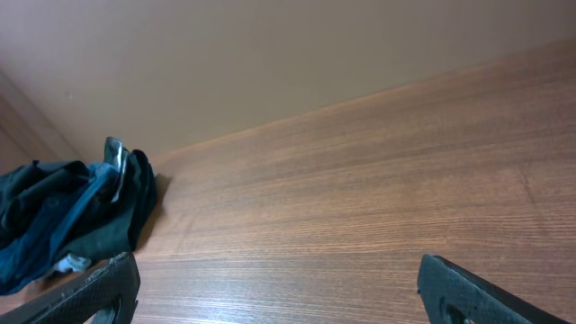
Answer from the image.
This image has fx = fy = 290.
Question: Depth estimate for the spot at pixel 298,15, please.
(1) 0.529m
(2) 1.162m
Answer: (1)

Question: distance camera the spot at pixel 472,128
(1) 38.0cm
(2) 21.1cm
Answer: (1)

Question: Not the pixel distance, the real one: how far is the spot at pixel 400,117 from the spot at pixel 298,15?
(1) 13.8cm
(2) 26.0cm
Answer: (2)

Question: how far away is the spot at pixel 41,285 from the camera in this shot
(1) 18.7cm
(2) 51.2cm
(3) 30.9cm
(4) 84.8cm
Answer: (2)

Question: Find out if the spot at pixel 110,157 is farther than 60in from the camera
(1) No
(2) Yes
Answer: (1)

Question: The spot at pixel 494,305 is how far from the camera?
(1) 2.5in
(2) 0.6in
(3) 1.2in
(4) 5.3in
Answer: (1)

